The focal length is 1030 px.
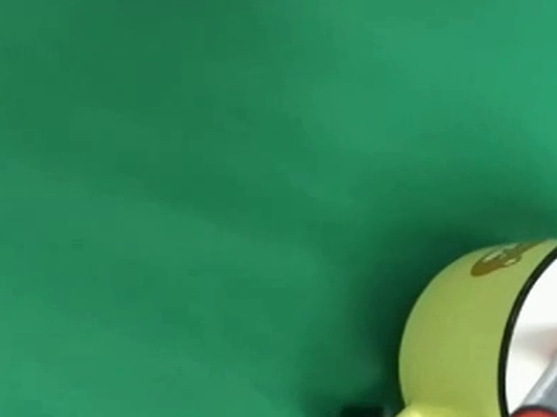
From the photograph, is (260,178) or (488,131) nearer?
(260,178)

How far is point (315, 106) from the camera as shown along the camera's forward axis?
359mm

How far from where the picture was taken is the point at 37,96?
331 mm

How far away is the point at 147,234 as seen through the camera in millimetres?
339

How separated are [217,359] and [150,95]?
86 mm

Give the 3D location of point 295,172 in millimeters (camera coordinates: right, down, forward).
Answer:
(6, -12, 355)

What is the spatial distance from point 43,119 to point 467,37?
0.491 ft

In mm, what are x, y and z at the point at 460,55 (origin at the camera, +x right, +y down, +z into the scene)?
(66, -56, 378)

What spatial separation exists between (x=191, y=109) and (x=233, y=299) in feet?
0.203

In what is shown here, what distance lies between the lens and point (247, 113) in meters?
0.352

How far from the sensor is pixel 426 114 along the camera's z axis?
37.3 centimetres

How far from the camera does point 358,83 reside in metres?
0.365

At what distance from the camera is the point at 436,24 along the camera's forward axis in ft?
1.234

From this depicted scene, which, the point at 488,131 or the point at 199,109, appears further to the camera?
the point at 488,131

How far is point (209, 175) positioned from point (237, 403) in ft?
0.246

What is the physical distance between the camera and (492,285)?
1.027 ft

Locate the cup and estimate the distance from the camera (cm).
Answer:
(454, 340), 31.9 cm
